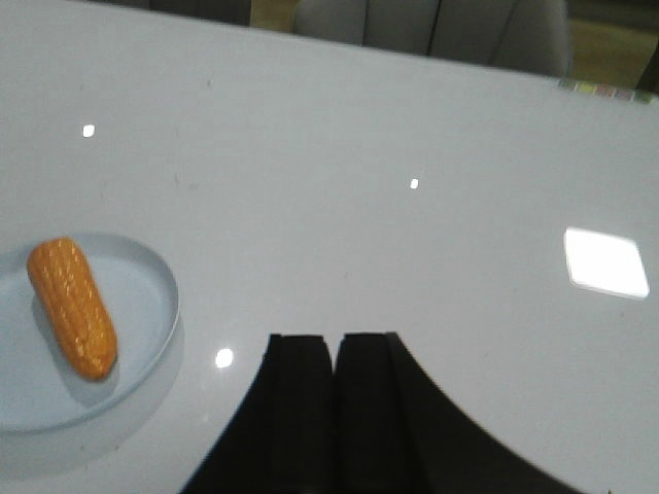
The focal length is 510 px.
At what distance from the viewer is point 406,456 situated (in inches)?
2.98

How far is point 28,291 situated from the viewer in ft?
1.423

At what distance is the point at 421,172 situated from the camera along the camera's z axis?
605 millimetres

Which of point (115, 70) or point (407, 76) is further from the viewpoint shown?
point (407, 76)

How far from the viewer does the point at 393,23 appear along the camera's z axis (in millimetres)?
927

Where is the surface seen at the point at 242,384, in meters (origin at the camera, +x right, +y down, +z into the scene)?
(-0.064, 0.114, 0.390)

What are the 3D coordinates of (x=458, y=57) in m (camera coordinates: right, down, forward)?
(0.239, -0.321, 0.921)

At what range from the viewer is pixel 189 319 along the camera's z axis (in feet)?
1.408

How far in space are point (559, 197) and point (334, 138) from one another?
276mm

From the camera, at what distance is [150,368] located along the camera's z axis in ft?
1.262

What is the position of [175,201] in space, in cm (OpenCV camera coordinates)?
(-15.8, -3.6, 53.3)

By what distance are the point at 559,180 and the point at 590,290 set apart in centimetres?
17.5

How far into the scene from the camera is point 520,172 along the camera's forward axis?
62.0cm

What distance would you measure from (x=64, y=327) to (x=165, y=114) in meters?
0.355

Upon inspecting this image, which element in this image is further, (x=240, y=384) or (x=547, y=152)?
(x=547, y=152)

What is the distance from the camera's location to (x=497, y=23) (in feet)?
2.852

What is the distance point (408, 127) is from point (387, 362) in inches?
23.85

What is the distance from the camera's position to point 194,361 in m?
0.401

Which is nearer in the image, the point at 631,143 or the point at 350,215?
the point at 350,215

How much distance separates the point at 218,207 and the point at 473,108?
0.400 m

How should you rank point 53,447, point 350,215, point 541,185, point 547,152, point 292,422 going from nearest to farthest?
point 292,422
point 53,447
point 350,215
point 541,185
point 547,152

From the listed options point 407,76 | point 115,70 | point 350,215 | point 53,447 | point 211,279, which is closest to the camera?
point 53,447

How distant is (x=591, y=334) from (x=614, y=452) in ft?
0.348
